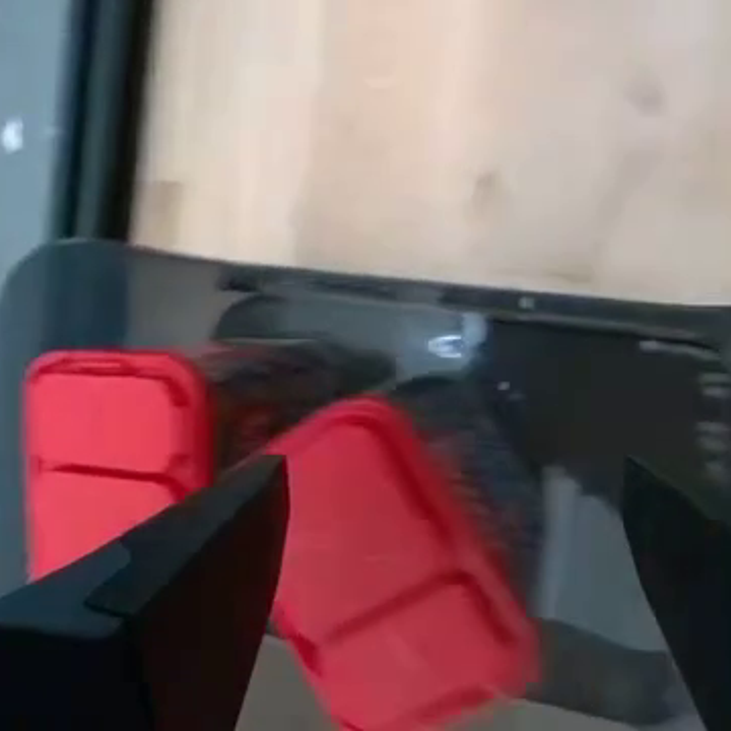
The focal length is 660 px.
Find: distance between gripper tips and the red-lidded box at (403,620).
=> 3.5 centimeters
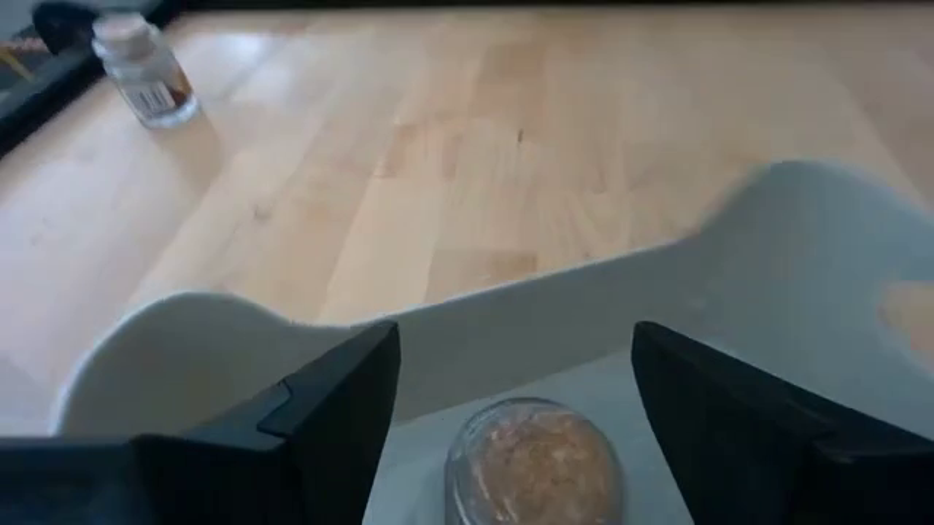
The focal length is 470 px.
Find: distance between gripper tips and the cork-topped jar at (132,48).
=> 32.1 centimeters
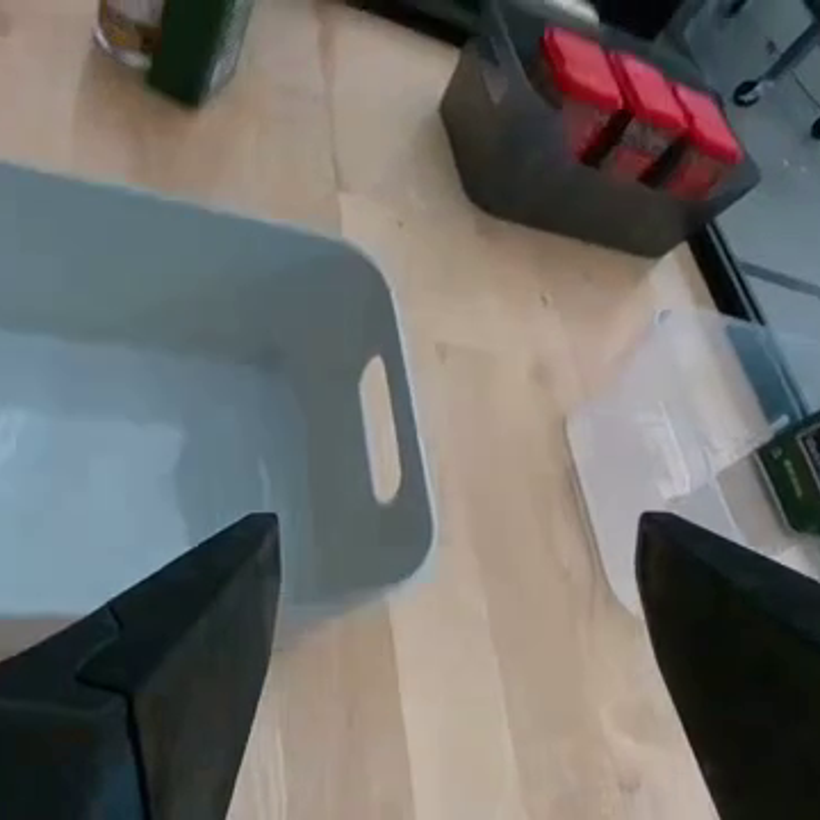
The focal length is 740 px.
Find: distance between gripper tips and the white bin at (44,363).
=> 23.0 centimeters
